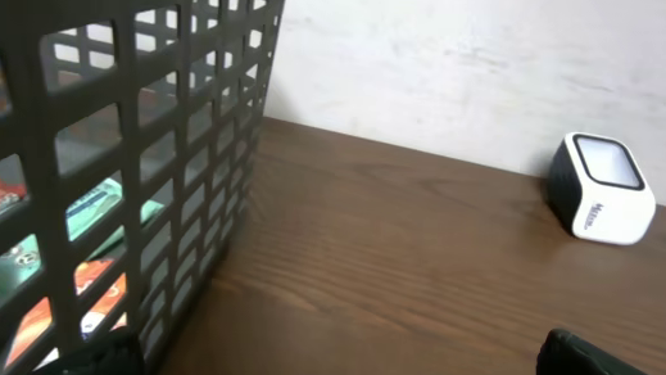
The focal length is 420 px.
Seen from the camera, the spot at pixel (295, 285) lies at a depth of 33.6 centimeters.
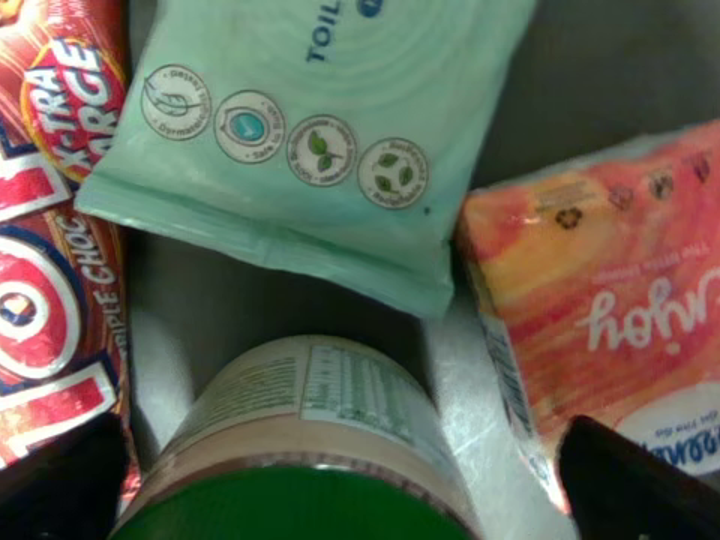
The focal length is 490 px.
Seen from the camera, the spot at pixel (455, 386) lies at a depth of 12.9 centimeters.
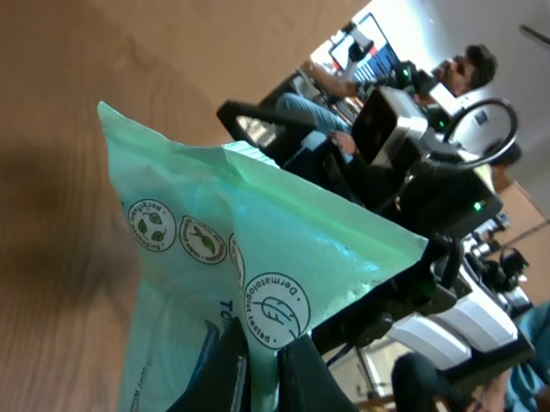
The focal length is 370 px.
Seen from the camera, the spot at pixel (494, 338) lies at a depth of 47.7 centimeters.
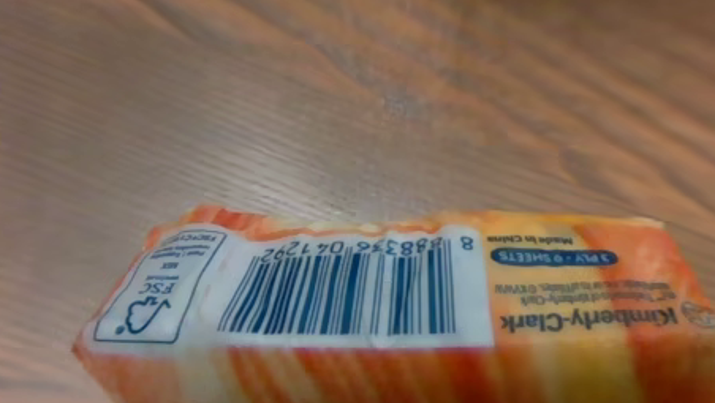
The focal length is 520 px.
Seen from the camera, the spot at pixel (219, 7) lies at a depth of 20.7 centimeters.
